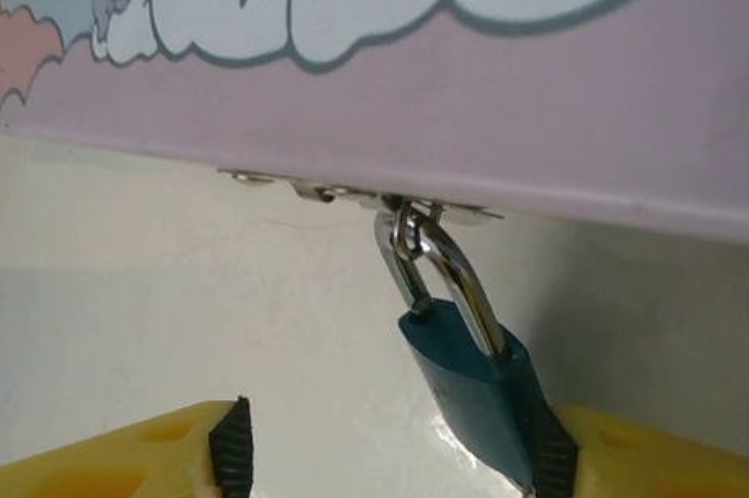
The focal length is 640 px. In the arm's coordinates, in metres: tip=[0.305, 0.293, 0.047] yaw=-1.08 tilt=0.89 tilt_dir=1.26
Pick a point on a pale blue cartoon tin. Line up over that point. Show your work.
Pale blue cartoon tin: pixel (551, 59)
Spot straight below the gripper: (445, 420)
Offset right in the picture: about 0.045 m
Offset up in the picture: about 0.036 m
Picture right, in the arm's axes = (cos(yaw), sin(yaw)) = (cos(-1.08), sin(-1.08)) = (0.471, -0.882)
Picture up, in the arm's axes = (-sin(yaw), cos(yaw)) = (0.882, 0.471)
Move = offset right * picture right + offset up * picture up = 0.045 * (0.471, -0.882) + 0.036 * (0.882, 0.471) = (0.053, -0.023) m
Target = tip + move = (0.305, 0.293) + (0.053, -0.023) = (0.358, 0.270) m
Distance to move = sqrt(0.053^2 + (-0.023)^2) = 0.058 m
Lined up to begin with (within 0.02 m)? 0.058 >= 0.02, so no
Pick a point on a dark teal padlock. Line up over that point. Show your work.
Dark teal padlock: pixel (473, 381)
Spot straight below the gripper: (445, 420)
Offset right in the picture: about 0.012 m
Offset up in the picture: about 0.008 m
Picture right, in the arm's axes = (cos(yaw), sin(yaw)) = (cos(-1.08), sin(-1.08)) = (0.471, -0.882)
Picture up, in the arm's axes = (-sin(yaw), cos(yaw)) = (0.882, 0.471)
Move = offset right * picture right + offset up * picture up = 0.012 * (0.471, -0.882) + 0.008 * (0.882, 0.471) = (0.013, -0.007) m
Target = tip + move = (0.305, 0.293) + (0.013, -0.007) = (0.318, 0.286) m
Distance to move = sqrt(0.013^2 + (-0.007)^2) = 0.015 m
Lined up to begin with (within 0.02 m)? 0.015 < 0.02, so yes
